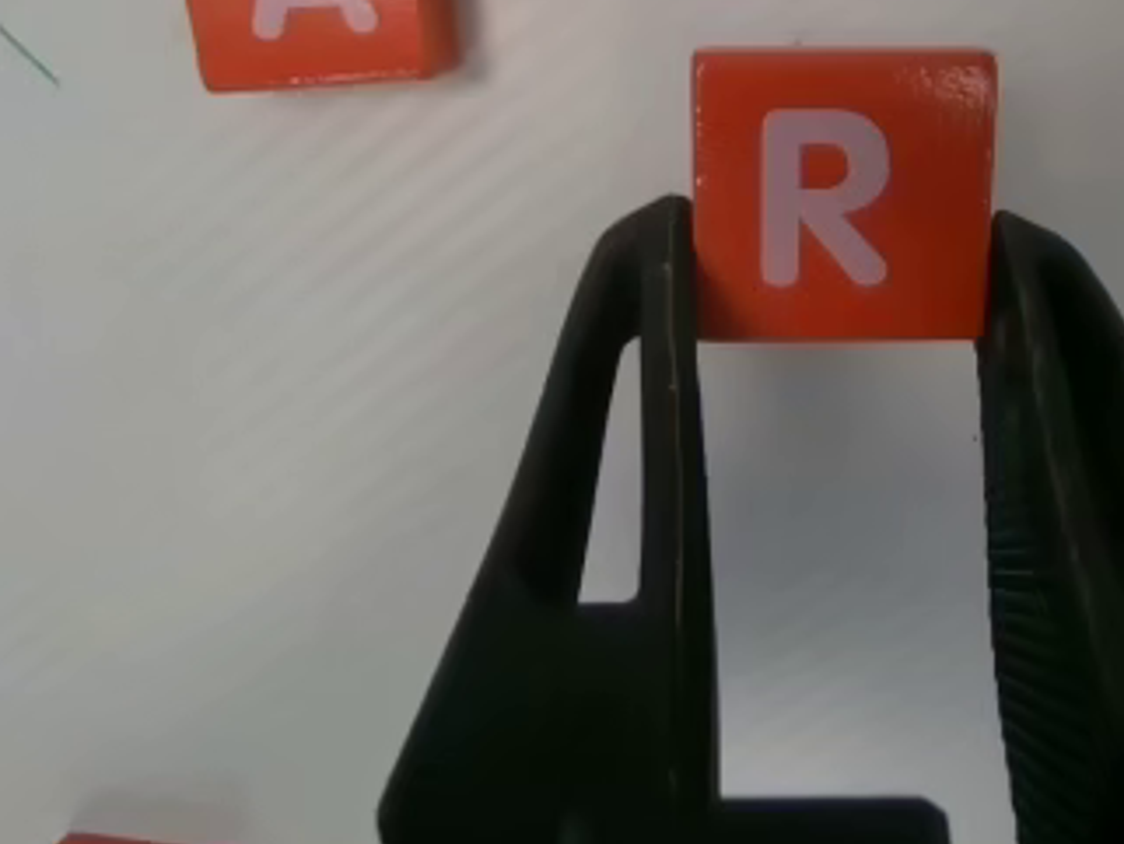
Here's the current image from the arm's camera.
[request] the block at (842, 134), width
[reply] 2.9 centimetres
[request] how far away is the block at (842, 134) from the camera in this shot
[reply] 10.9 centimetres
